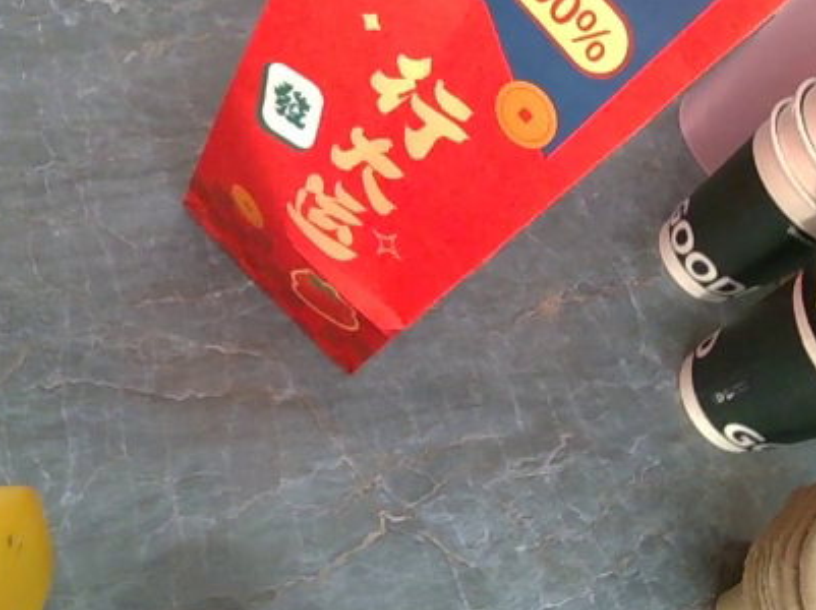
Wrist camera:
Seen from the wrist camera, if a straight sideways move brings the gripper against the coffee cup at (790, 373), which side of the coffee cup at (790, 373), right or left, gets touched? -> left
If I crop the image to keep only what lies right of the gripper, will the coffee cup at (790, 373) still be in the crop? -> yes
